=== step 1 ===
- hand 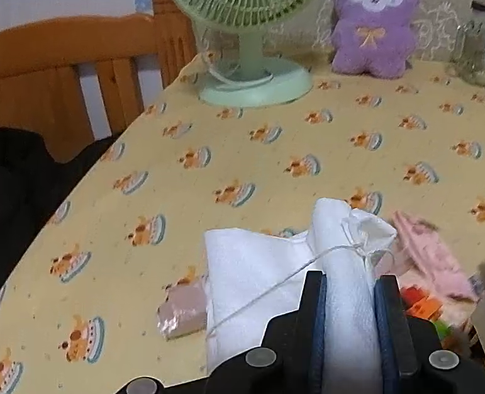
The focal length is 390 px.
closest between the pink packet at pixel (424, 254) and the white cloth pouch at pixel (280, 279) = white cloth pouch
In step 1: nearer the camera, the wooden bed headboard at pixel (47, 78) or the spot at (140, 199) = spot at (140, 199)
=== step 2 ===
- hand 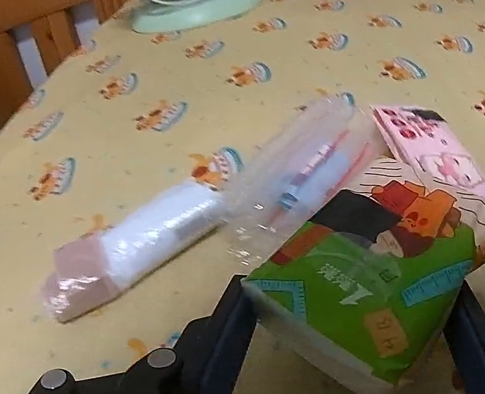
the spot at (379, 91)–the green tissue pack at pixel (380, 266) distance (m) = 0.18
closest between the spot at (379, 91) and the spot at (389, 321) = spot at (389, 321)
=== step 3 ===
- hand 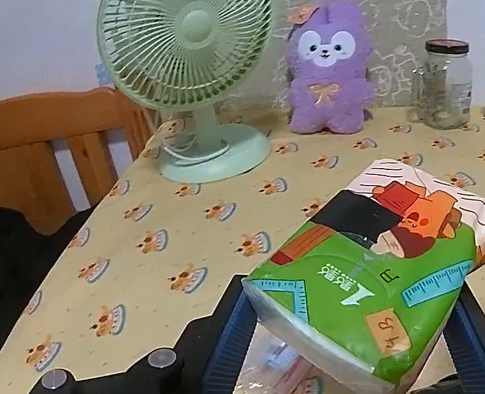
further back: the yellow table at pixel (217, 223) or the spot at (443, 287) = yellow table at pixel (217, 223)
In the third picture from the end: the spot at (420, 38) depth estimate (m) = 0.62
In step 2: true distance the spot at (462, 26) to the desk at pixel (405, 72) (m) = 0.14
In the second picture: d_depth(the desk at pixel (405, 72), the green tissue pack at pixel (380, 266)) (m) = 0.16
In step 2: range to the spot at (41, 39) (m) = 0.65
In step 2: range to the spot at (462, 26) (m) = 0.32
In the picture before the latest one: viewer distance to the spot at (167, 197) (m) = 0.18
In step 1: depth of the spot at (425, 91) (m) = 0.52
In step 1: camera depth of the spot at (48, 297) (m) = 0.28
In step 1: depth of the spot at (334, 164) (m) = 0.38
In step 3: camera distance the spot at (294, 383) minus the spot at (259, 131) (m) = -0.36
